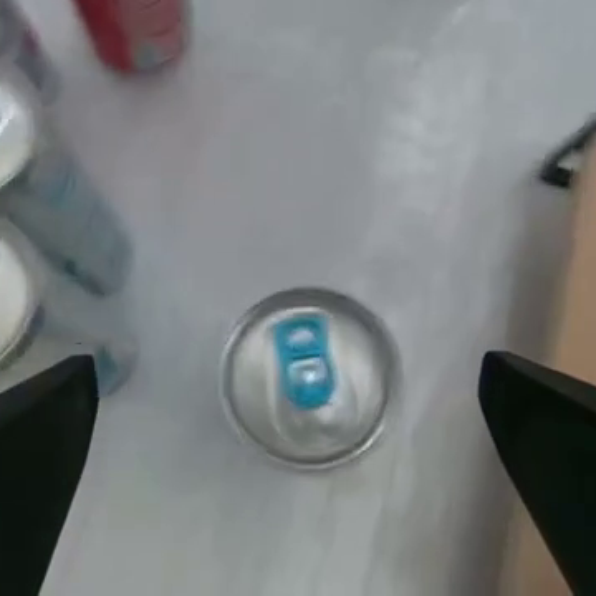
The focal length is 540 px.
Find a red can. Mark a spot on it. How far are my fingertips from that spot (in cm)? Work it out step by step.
Where the fingertips would meet: at (286, 388), depth: about 10.9 cm
Red can: at (138, 27), depth: about 27.1 cm
Ahead = object depth - fingertip depth = 27.1 - 10.9 = 16.2 cm
Right of the fingertips: about -6.0 cm
Down from the fingertips: about -15.6 cm
Straight-line distance = sqrt(ahead^2 + right^2 + down^2) = sqrt(16.2^2 + (-6.0)^2 + (-15.6)^2) = 23.3 cm
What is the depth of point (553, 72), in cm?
32.2
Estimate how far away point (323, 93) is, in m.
0.323
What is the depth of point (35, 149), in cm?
16.9
